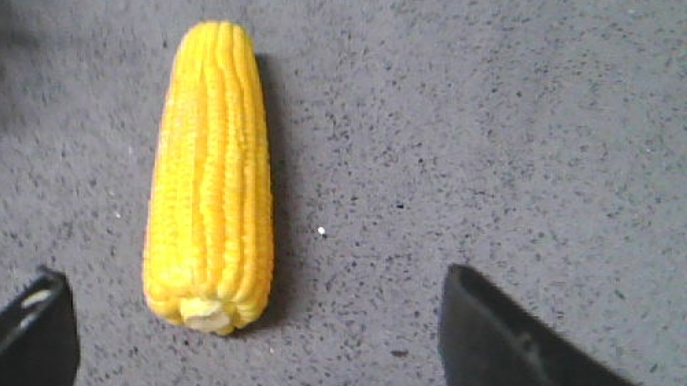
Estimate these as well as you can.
Along the approach vector, what's the offset from the TCP to the corn? A rough figure will do.
~5 inches
I'm aiming for the corn: left or right from here?
left
